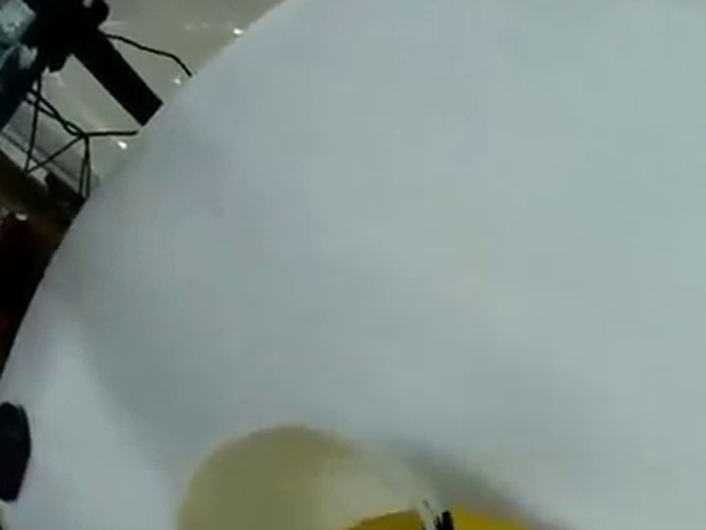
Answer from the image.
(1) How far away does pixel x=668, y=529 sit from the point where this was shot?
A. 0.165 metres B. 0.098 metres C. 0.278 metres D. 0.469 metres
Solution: B. 0.098 metres
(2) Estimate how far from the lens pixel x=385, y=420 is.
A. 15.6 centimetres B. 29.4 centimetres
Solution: A. 15.6 centimetres
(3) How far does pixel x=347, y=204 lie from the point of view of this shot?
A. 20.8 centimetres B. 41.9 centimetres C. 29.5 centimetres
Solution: A. 20.8 centimetres
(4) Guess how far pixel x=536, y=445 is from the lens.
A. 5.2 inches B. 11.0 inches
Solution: A. 5.2 inches
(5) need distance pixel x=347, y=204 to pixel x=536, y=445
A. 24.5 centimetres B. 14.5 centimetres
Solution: B. 14.5 centimetres
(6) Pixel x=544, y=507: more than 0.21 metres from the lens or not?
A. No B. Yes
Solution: A. No
